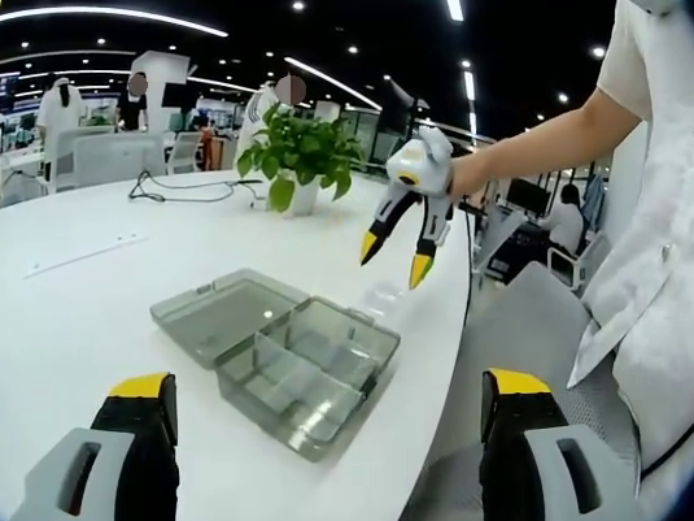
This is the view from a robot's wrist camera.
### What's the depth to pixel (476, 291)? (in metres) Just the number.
1.295

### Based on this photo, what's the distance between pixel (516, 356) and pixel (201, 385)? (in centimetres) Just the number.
33.8

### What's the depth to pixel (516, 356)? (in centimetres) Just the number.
26.0

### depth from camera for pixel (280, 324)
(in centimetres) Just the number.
27.7

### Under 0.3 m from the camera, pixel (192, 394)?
yep

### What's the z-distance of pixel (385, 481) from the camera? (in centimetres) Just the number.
17.0

